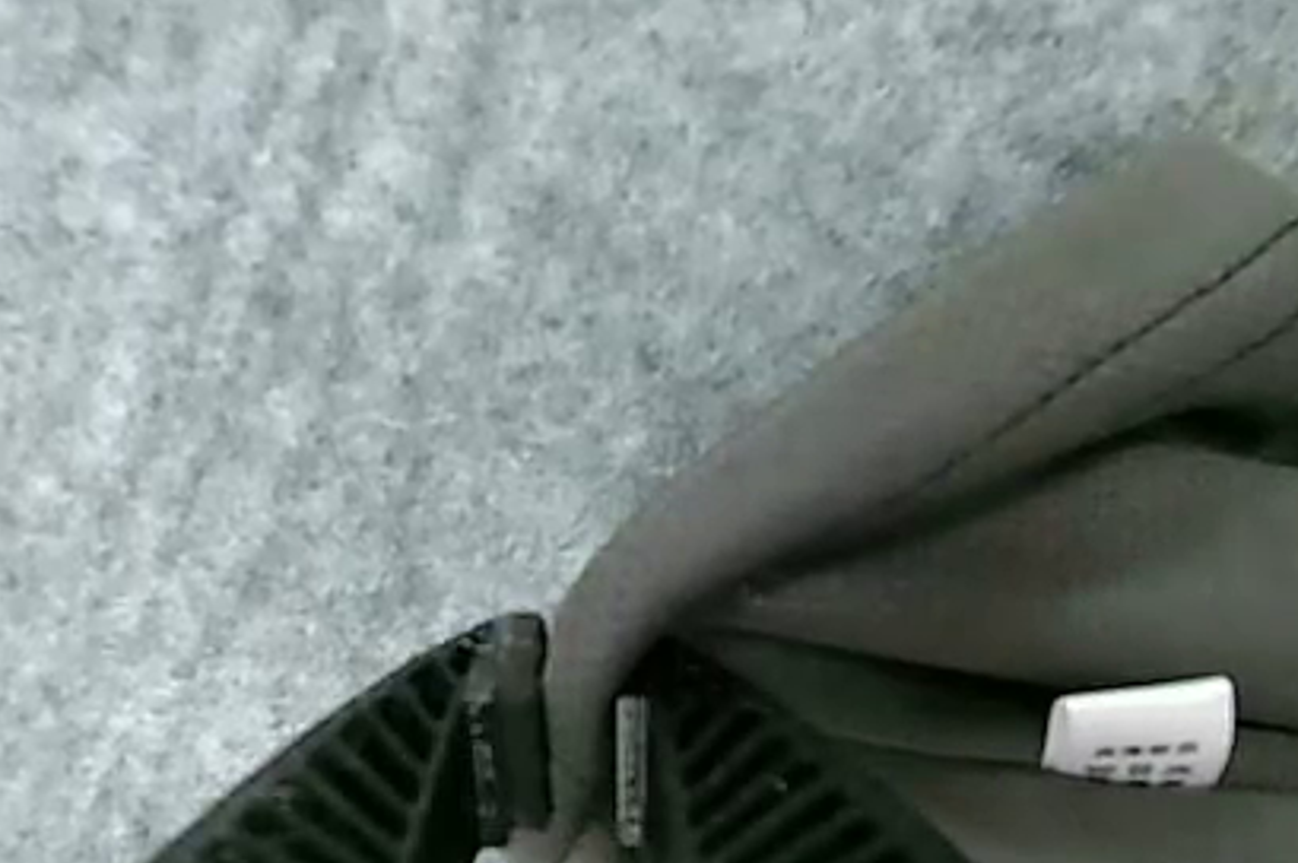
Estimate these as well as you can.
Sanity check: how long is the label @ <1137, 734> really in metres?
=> 0.018 m
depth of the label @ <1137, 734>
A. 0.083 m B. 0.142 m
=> B
